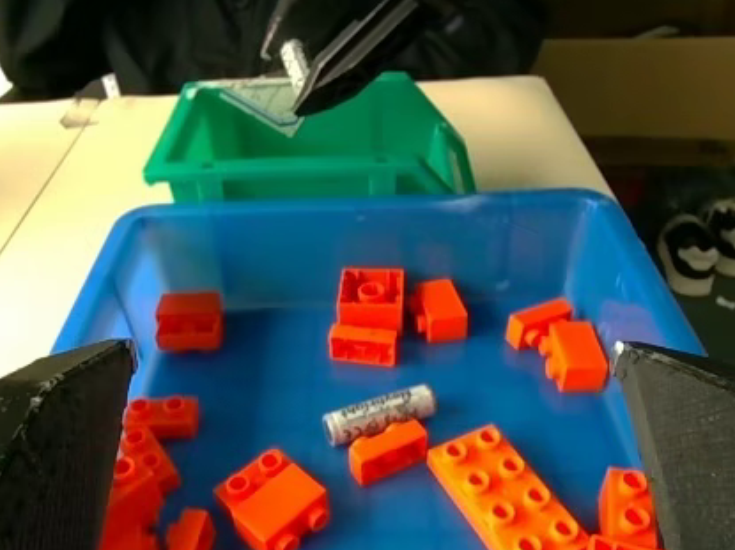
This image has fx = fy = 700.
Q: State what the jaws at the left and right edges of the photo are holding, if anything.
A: The jaws are open and aren't holding anything.
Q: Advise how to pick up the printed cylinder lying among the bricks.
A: Grip it gently across its curved sides, keeping the jaws clear of the orange brick beside it.
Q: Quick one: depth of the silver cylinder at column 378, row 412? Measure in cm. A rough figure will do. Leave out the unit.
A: 28
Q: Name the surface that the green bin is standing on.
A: A cream-coloured tabletop
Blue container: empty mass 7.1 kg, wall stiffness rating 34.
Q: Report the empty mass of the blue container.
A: 7.1 kg
